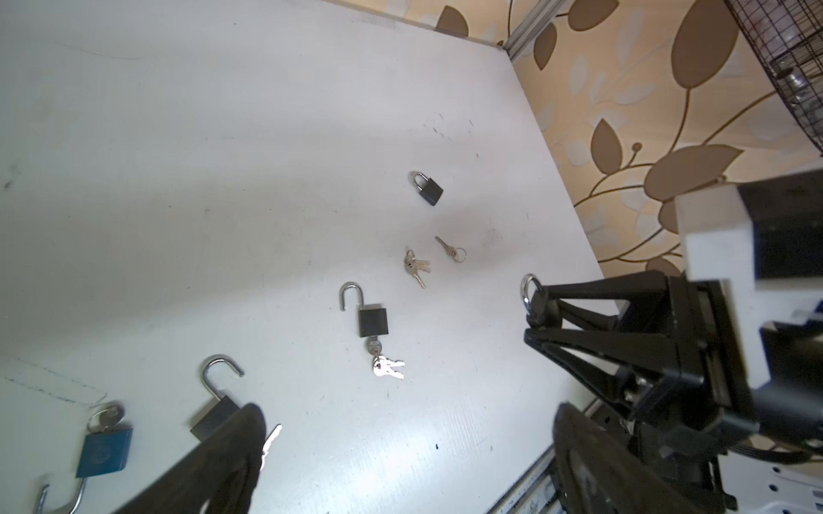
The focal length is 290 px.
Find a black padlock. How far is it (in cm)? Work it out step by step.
Position in the image: (430, 189)
Endpoints: (412, 173), (438, 198)
Size in the image = sqrt((438 - 412)**2 + (198 - 173)**2) = 36 px
Actual size ~ 5.5 cm
Distance from the camera = focal length * actual size / size in the image = 290 * 5.5 / 36 = 44.3 cm
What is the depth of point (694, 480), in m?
0.307
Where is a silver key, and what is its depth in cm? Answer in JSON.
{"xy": [381, 366], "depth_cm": 32.2}
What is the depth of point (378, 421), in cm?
30.6
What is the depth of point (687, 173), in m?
0.529
